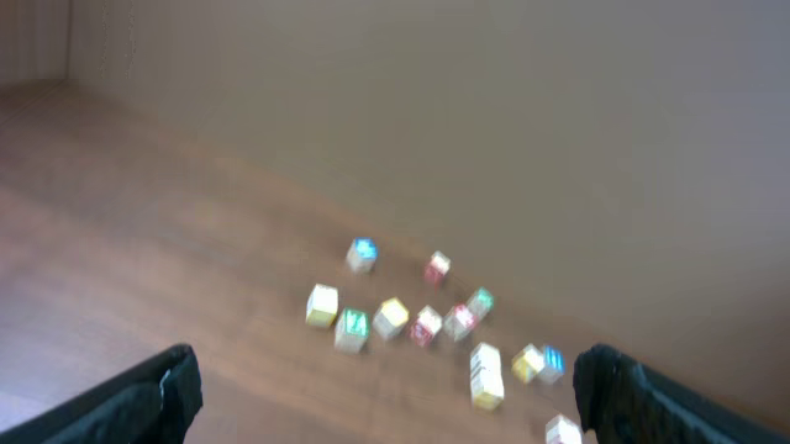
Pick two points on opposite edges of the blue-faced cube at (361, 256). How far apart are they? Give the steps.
True size ≈ 5.0 cm
Edges: (361, 238), (361, 271)
Size in pixels = 271 - 238 = 33 px
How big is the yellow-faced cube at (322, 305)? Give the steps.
True size ≈ 4.8 cm
Edges: (320, 325), (325, 285)
Size in pixels = √((325 - 320)² + (325 - 285)²) = 40 px
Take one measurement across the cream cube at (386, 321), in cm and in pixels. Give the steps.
True size ≈ 4.8 cm
Edges: (377, 331), (403, 305)
Size in pixels = √((403 - 377)² + (331 - 305)²) = 37 px
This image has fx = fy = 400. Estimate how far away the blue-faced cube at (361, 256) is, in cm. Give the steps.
Distance from the camera = focal length × true size / size in pixels = 400 × 5.0 / 33 = 60.6 cm
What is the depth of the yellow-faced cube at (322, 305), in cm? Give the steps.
Distance from the camera = focal length × true size / size in pixels = 400 × 4.8 / 40 = 48.0 cm
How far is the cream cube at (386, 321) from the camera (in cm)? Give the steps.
Distance from the camera = focal length × true size / size in pixels = 400 × 4.8 / 37 = 51.9 cm
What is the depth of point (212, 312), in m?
0.433
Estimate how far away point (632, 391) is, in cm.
7.8
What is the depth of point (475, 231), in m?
0.709
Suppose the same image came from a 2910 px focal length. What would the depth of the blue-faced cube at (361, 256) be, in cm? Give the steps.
Distance from the camera = focal length × true size / size in pixels = 2910 × 5.0 / 33 = 440.9 cm
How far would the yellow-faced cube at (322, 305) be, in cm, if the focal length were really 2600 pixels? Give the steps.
Distance from the camera = focal length × true size / size in pixels = 2600 × 4.8 / 40 = 312.0 cm
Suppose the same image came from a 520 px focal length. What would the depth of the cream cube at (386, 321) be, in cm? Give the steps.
Distance from the camera = focal length × true size / size in pixels = 520 × 4.8 / 37 = 67.5 cm
